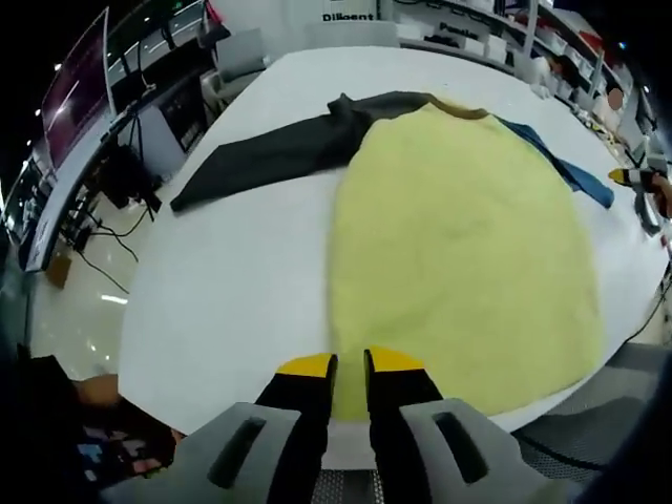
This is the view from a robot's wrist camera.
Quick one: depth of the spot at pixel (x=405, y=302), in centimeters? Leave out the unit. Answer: 14.8
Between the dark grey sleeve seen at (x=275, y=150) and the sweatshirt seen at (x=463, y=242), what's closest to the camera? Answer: sweatshirt
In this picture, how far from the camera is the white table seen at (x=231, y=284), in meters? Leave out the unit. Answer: 0.165
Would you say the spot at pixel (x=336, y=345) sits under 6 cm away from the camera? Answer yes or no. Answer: no
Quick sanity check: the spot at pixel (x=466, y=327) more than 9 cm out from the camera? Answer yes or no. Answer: yes
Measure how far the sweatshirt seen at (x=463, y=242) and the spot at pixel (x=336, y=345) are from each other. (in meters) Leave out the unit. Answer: 0.131
